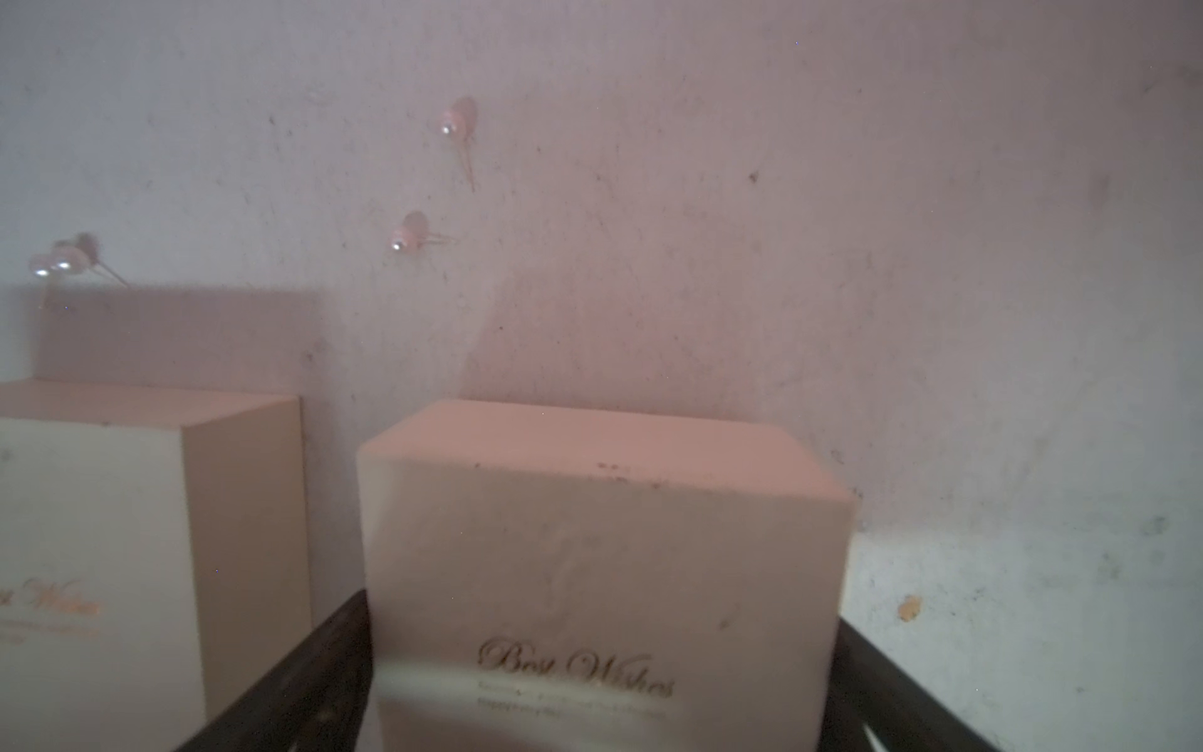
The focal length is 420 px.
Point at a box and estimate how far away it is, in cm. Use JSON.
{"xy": [603, 656], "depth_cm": 8.0}
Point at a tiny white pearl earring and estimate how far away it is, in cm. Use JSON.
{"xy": [457, 123], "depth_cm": 10.9}
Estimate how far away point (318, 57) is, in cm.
11.2
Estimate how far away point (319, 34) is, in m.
0.111
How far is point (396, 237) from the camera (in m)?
0.113
